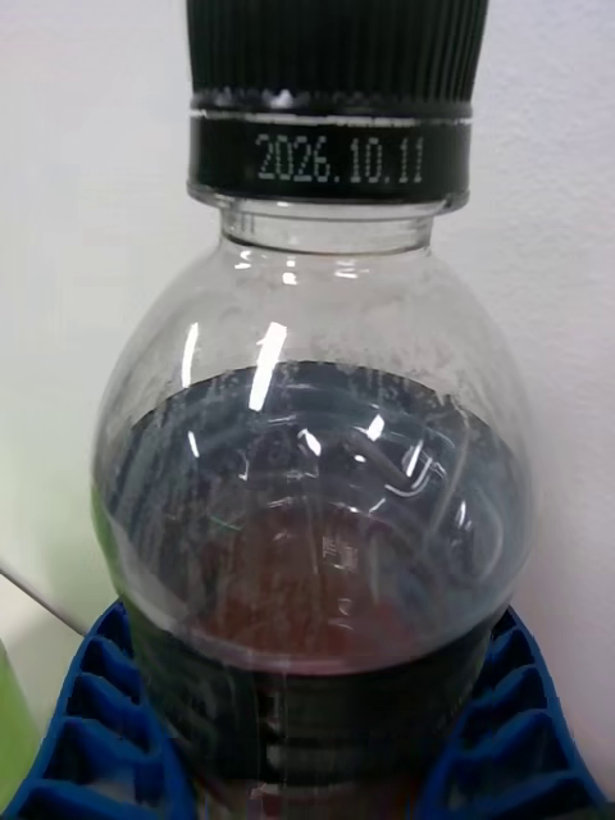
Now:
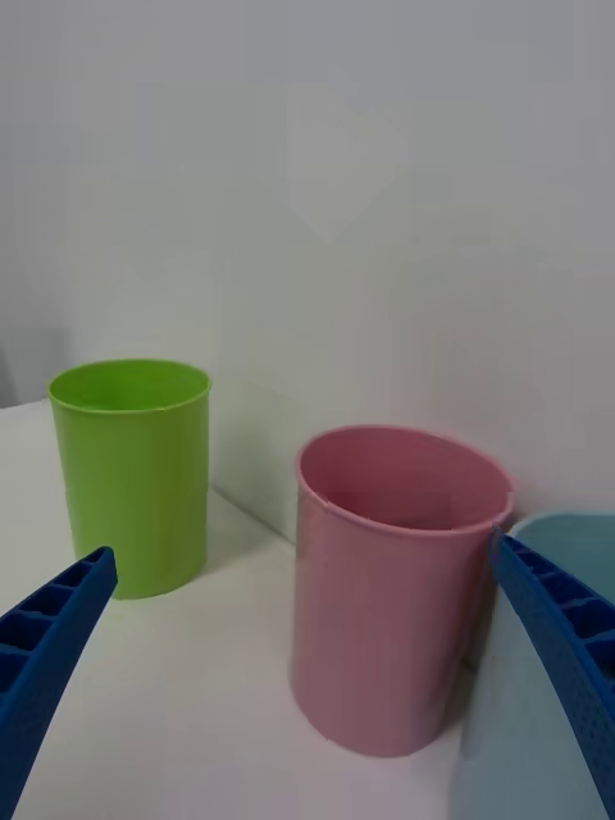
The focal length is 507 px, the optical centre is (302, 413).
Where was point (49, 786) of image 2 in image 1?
out of view
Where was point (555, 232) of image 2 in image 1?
out of view
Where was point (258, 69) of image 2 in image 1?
out of view
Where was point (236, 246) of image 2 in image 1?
out of view
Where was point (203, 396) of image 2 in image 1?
out of view
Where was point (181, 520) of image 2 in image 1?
out of view
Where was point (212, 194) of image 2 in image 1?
out of view
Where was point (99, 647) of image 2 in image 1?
out of view
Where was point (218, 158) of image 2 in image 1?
out of view
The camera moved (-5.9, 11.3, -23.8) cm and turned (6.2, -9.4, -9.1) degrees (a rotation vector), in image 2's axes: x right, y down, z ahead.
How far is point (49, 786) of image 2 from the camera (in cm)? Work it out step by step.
Match in image 1: out of view, so can't triangulate
Estimated depth: about 36.6 cm
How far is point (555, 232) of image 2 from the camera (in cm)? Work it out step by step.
Match in image 1: out of view, so can't triangulate
Estimated depth: about 35.4 cm
